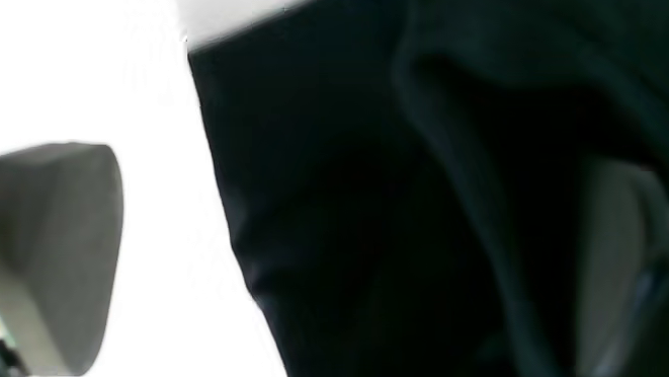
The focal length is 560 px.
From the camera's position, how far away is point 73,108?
0.279m

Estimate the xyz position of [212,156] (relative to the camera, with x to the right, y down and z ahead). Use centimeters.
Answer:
(-5.5, -1.4, 24.8)

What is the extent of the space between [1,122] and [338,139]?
199mm

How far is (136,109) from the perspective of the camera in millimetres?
269

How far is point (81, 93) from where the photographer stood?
0.911 ft

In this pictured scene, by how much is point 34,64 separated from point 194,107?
9.7cm

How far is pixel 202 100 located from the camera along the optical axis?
257 millimetres

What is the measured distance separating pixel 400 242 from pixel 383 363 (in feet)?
0.155

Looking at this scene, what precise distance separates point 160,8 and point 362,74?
11.6cm

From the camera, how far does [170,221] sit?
26.0cm

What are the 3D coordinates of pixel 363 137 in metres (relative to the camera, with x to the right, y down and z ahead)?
(0.010, -0.018, 0.202)

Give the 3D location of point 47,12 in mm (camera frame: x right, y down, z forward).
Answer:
(-149, -90, 286)

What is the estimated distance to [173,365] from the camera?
0.255m

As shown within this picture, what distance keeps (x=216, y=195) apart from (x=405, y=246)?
0.295 ft

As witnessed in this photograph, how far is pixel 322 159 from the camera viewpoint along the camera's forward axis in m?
0.199

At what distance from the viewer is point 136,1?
0.894 feet

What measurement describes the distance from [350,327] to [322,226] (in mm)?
46

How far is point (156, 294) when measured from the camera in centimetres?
26.0
